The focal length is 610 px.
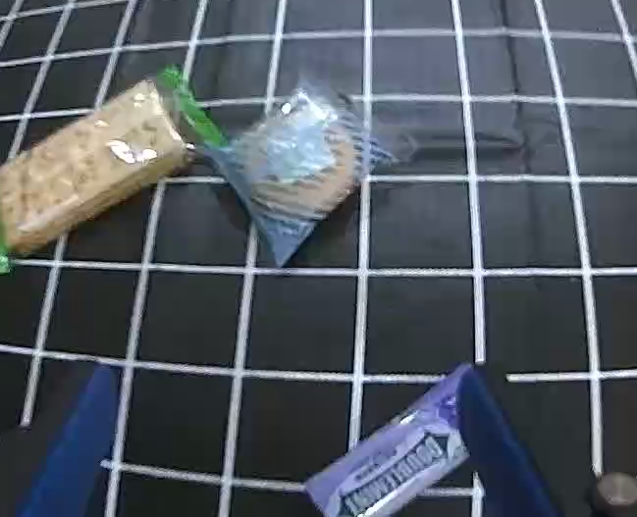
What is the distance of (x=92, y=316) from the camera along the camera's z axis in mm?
257

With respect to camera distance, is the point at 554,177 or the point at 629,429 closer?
the point at 629,429

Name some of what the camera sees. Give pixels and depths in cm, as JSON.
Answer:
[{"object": "purple gum pack", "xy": [386, 474], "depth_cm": 20.2}]

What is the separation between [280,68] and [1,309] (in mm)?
187

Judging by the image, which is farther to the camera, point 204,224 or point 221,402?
point 204,224

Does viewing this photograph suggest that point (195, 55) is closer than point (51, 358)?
No

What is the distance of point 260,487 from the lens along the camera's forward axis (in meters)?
0.222

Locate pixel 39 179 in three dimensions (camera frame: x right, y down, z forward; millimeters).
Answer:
(-139, -38, 275)

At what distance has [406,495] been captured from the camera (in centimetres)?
19.9

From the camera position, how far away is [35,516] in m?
0.073

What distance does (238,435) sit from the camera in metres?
0.231

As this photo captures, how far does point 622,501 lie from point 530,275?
17.8cm

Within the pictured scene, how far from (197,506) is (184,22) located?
10.12 inches

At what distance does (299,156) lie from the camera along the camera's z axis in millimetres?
248

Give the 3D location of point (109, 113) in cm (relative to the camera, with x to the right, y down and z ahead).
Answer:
(-10.6, -7.3, 28.6)

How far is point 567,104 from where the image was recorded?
271 mm

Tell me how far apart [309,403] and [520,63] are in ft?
0.641

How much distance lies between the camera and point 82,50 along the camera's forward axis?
0.324 m
